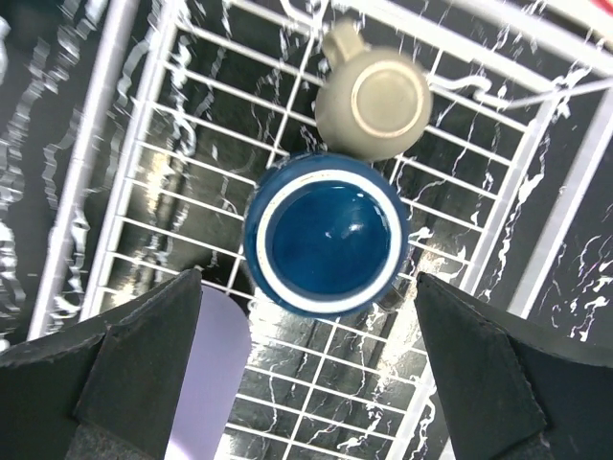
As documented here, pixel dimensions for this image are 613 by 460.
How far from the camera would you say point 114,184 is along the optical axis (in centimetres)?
29.1

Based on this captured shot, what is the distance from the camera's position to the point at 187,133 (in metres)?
0.288

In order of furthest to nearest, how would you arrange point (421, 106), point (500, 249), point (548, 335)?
point (500, 249)
point (421, 106)
point (548, 335)

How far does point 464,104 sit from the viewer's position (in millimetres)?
303

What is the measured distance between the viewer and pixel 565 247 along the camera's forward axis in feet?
1.105

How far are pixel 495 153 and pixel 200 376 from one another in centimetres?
28.3

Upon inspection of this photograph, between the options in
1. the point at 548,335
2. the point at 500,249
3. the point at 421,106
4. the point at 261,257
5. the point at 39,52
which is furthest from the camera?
the point at 500,249

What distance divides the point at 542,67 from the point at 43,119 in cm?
39.4

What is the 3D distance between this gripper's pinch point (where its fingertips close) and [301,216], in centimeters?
4.4

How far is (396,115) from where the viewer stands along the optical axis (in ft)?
0.669

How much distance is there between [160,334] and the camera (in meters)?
0.110

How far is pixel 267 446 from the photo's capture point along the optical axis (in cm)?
34.8

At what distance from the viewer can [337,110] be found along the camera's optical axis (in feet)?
0.661

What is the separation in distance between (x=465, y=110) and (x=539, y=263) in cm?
14.4

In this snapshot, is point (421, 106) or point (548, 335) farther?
point (421, 106)

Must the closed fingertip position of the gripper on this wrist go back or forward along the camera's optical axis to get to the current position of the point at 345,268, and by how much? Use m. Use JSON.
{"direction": "forward", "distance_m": 0.042}

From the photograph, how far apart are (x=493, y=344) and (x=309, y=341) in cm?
25.9

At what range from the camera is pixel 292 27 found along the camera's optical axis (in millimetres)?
280

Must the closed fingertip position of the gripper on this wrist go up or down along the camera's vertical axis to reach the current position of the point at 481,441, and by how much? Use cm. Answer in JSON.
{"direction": "down", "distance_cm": 3.2}

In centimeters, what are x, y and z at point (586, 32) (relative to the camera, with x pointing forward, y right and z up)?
(30.1, 22.4, 16.4)

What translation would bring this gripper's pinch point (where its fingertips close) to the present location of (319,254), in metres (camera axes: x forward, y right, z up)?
(0.040, 0.006, 0.009)

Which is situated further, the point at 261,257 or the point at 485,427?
the point at 261,257

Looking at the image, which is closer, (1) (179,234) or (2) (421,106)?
(2) (421,106)

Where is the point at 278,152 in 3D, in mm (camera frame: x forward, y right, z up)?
(296, -25, 64)

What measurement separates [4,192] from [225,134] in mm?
175

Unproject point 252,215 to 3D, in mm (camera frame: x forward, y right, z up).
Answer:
(179, -28, 9)

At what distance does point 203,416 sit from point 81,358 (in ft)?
0.366
